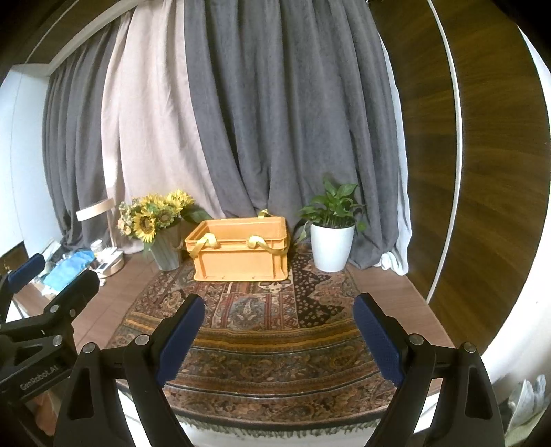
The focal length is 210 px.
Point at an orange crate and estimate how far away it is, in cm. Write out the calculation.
Position in the image: (247, 249)
Endpoints: (189, 252), (288, 248)
Apparent size = √((288 − 189)² + (252 − 248)²) = 99 px
True size ≈ 28.3 cm
Depth = focal length × true size ÷ apparent size = 210 × 28.3 ÷ 99 = 60.0 cm
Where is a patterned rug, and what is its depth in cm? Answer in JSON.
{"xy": [278, 357], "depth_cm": 37.5}
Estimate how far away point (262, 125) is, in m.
0.661
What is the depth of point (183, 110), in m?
0.644
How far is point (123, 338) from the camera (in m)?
0.378
